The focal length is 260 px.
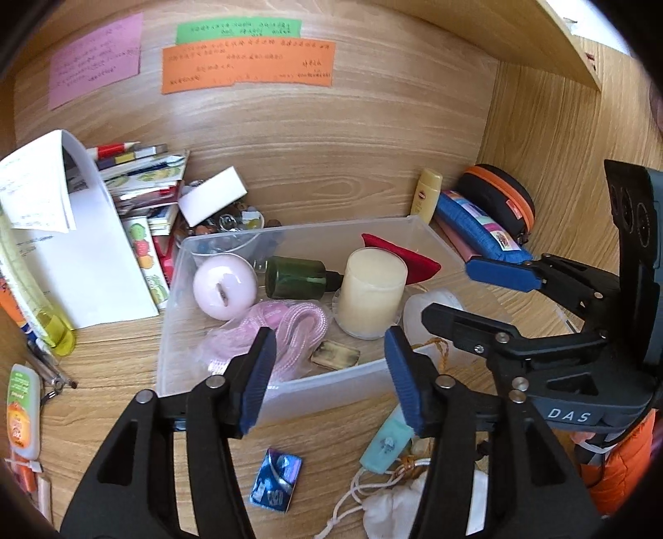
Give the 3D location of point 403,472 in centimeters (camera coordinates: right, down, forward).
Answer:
(5.1, 14.6, 13.3)

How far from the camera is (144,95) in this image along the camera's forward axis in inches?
7.17

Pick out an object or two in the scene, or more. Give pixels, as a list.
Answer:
- clear plastic bin (289, 390)

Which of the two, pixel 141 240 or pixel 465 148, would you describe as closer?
pixel 141 240

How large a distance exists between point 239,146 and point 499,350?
326 millimetres

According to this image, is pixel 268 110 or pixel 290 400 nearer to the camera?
pixel 290 400

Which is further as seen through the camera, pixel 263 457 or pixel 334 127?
pixel 334 127

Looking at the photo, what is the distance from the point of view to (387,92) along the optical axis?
0.961 feet

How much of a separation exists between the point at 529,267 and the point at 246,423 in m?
0.187

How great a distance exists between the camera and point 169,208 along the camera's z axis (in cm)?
20.9

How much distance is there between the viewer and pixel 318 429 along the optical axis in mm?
170

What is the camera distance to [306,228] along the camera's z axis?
0.249 meters

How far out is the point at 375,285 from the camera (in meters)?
0.203

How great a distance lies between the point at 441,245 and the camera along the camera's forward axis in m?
0.245

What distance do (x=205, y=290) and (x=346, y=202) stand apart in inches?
10.21

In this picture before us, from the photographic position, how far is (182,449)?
13.5 centimetres

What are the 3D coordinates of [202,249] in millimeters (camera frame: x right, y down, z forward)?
(-127, -18, 228)

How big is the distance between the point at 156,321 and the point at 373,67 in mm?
411
